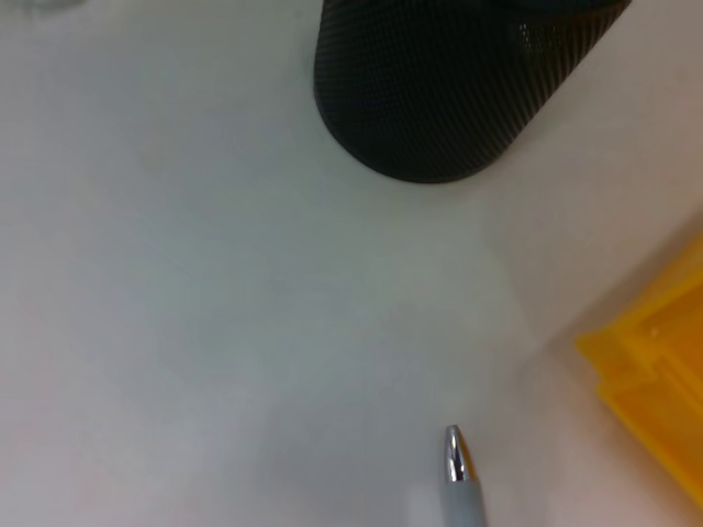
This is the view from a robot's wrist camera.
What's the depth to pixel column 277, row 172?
about 232 millimeters
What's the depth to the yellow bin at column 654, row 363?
about 170 millimeters
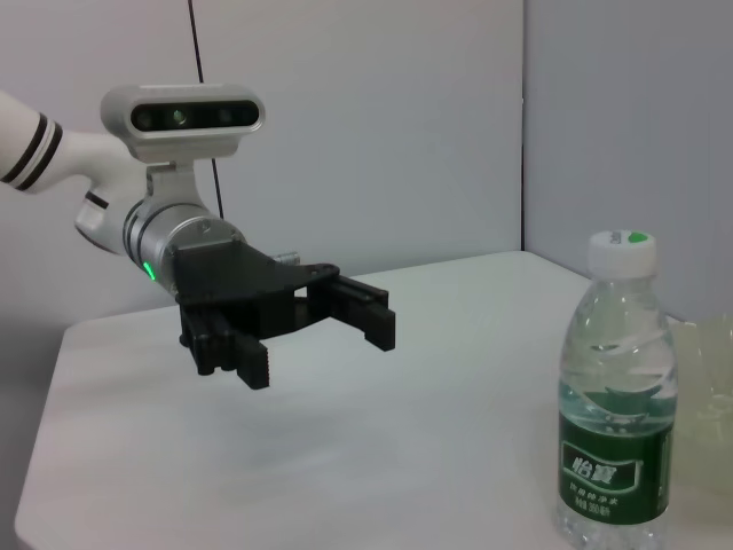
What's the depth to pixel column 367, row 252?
about 938 millimeters
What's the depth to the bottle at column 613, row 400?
about 354 millimeters
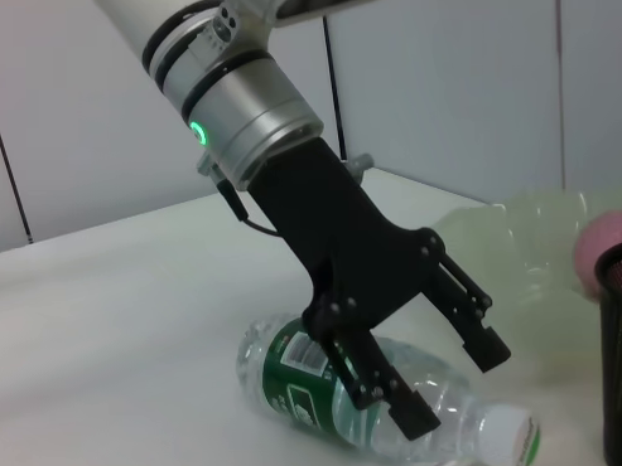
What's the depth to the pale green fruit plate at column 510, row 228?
about 603 millimeters
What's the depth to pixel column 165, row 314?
about 644 millimeters
